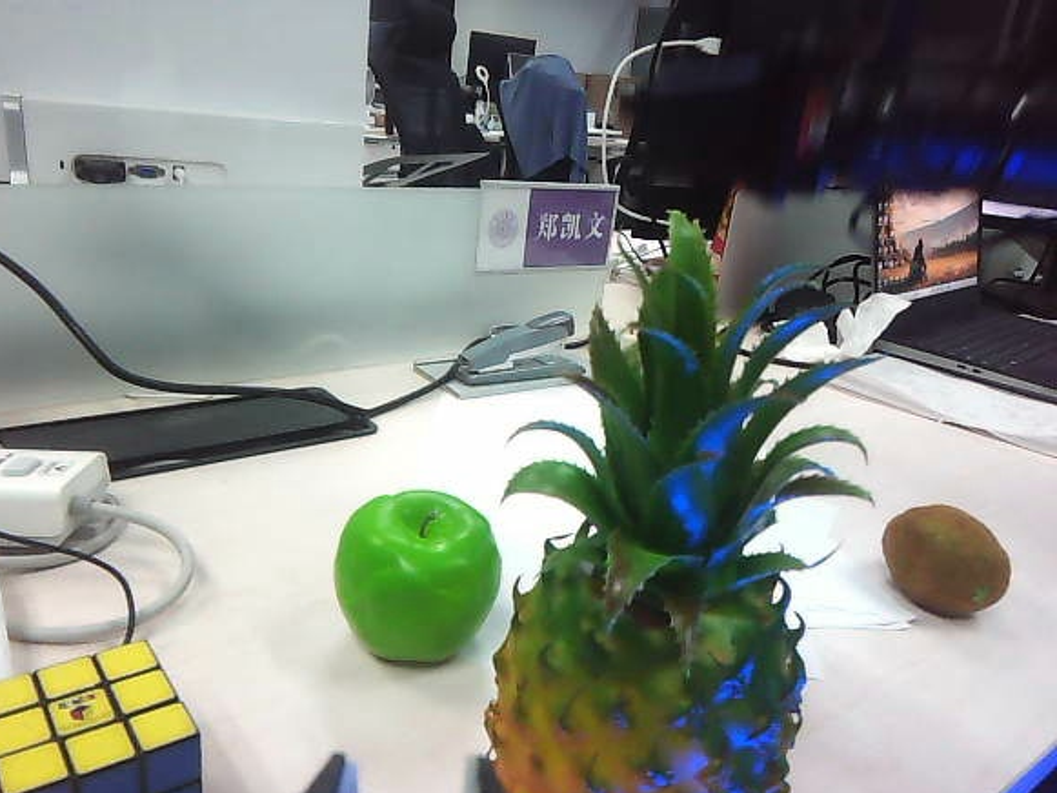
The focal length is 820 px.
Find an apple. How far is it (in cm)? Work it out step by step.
Pixel: (415, 568)
Endpoints: (418, 491), (418, 661)
Span in the image = 661 - 491 = 170 px
True span ≈ 7.9 cm
Depth = focal length * true span / span in the image = 820 * 7.9 / 170 = 38.1 cm
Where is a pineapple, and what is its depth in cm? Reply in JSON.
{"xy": [643, 717], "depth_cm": 23.7}
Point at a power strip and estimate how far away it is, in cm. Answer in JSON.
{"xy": [20, 491], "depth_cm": 42.9}
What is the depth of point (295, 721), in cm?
35.4
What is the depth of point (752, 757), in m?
0.244
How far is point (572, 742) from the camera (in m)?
0.249
